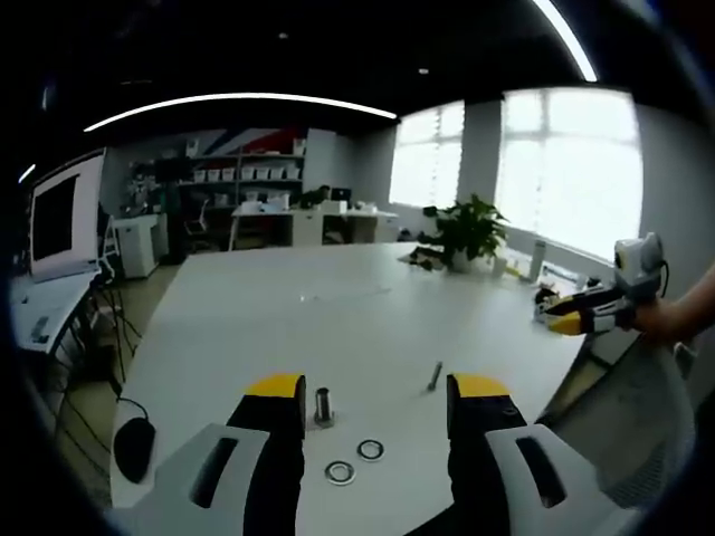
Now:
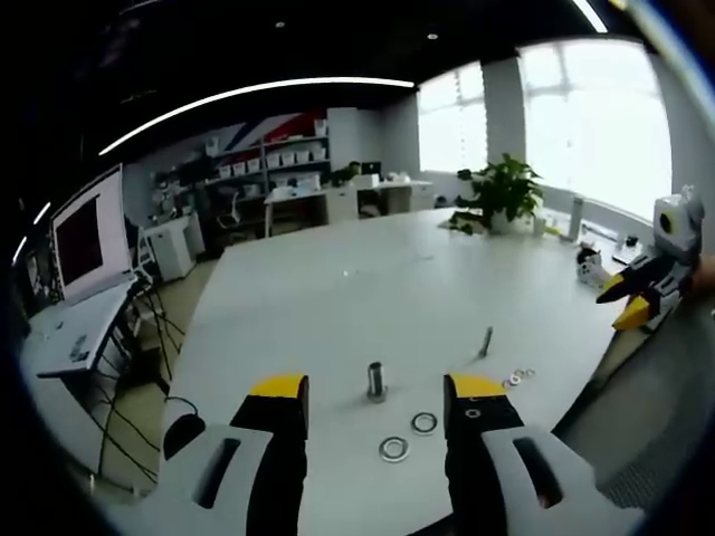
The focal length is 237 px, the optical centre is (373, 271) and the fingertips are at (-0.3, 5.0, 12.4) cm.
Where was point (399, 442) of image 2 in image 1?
[345, 466]
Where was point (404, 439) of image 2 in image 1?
[350, 464]
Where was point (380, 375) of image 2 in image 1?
[327, 401]
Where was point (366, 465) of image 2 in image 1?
[315, 486]
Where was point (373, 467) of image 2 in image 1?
[320, 488]
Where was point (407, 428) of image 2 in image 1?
[353, 453]
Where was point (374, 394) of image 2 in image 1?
[321, 419]
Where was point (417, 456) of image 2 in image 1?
[363, 480]
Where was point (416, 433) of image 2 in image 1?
[362, 459]
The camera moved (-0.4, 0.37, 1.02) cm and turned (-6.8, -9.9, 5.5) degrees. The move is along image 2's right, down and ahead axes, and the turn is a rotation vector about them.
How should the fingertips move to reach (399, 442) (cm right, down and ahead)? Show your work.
Same point in image 1: (345, 466)
Lens distortion: too large to triangulate
Depth by eye ~ 23.4 cm
Right of the camera ~ 3.2 cm
Down from the camera ~ 21.0 cm
From the fingertips = (right, down, depth) - fingertips = (3.2, 21.0, 23.4) - (-0.3, 5.0, 12.4) = (3.5, 16.0, 11.0) cm
Between the fingers? no
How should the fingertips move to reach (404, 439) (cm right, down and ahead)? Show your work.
Same point in image 1: (350, 464)
Lens distortion: too large to triangulate
Depth by eye ~ 23.7 cm
Right of the camera ~ 3.9 cm
Down from the camera ~ 20.7 cm
From the fingertips = (right, down, depth) - fingertips = (3.9, 20.7, 23.7) - (-0.3, 5.0, 12.4) = (4.2, 15.7, 11.3) cm
Between the fingers? no
